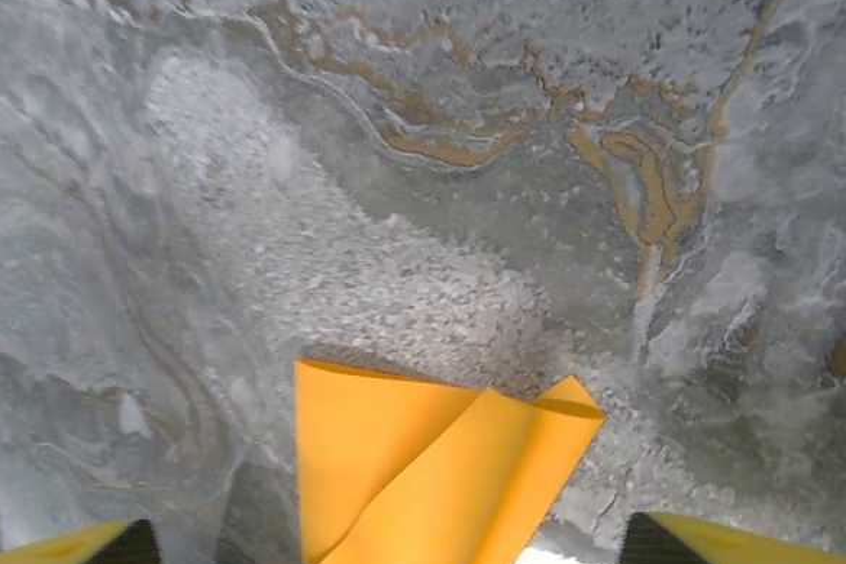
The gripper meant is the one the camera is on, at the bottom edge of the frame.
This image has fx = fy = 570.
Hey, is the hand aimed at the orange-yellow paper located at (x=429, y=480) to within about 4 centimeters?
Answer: yes
